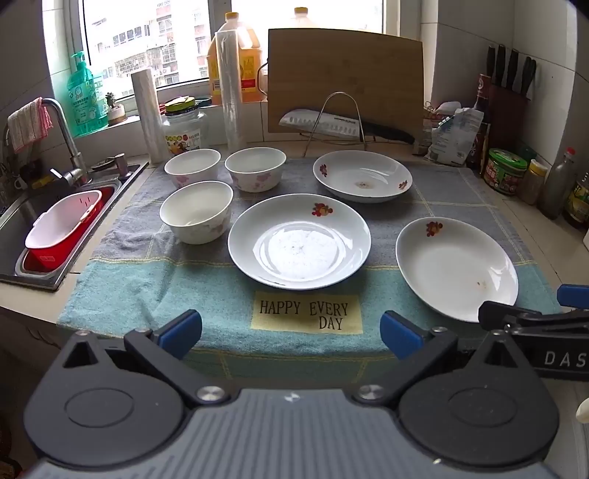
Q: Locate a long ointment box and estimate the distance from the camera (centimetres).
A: I can't find the long ointment box in this picture.
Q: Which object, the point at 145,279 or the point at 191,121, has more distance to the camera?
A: the point at 191,121
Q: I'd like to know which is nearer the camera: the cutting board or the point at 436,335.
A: the point at 436,335
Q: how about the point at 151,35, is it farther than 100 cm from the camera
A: no
